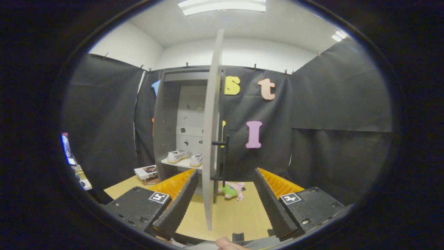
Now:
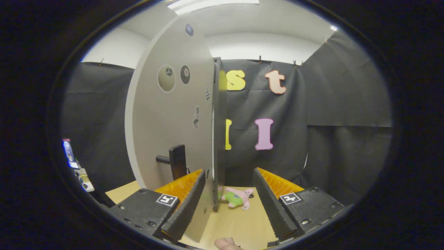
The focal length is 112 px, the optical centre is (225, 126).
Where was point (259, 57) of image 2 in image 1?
[254, 65]
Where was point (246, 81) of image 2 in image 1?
[241, 86]
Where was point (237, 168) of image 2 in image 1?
[229, 164]
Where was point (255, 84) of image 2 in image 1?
[248, 90]
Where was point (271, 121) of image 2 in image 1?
[260, 123]
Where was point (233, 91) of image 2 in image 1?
[228, 95]
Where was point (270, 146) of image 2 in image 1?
[259, 145]
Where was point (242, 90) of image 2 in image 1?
[237, 95]
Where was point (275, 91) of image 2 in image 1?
[265, 97]
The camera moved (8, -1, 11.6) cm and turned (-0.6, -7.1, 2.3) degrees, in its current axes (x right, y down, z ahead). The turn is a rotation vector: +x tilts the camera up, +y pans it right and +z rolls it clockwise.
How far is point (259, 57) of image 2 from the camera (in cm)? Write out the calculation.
Match in image 1: (254, 65)
Lens distortion: too large to triangulate
Estimated depth ≈ 87.2 cm
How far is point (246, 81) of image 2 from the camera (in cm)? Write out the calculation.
Match in image 1: (241, 86)
Lens distortion: too large to triangulate
Estimated depth ≈ 92.0 cm
